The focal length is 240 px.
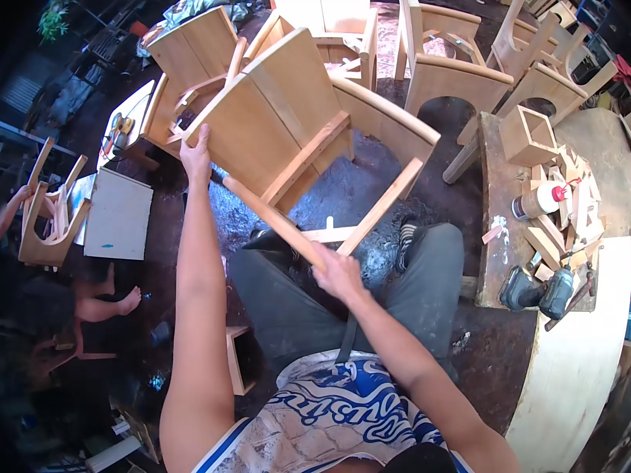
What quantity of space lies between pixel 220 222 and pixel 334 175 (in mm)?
671

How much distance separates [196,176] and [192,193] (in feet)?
0.135

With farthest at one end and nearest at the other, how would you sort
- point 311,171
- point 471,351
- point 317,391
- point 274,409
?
point 471,351 → point 311,171 → point 317,391 → point 274,409

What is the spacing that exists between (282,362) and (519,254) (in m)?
0.703

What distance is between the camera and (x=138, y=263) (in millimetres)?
1413

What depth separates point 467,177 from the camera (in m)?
1.094

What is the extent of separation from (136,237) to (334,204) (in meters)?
1.441

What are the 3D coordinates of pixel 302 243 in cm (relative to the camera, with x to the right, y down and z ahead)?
(-3.0, 1.5, 55.5)

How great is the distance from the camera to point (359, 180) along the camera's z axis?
3.794ft

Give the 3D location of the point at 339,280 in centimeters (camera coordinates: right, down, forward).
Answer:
(4.9, 9.0, 49.4)

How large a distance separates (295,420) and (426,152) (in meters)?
0.695

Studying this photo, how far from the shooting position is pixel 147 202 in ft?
4.829

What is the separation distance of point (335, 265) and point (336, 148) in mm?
548

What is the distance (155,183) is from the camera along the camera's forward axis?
4.832ft

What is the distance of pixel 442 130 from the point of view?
115.8 cm

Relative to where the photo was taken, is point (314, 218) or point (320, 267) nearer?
point (320, 267)

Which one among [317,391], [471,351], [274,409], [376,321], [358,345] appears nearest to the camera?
[274,409]

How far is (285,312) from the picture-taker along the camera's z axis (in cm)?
55.1

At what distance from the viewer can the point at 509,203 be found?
0.519m

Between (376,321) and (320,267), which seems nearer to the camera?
(376,321)

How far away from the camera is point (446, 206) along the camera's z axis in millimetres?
1059

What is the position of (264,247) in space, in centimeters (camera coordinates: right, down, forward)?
(-17.3, 3.6, 81.6)

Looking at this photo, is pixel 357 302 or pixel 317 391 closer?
pixel 317 391
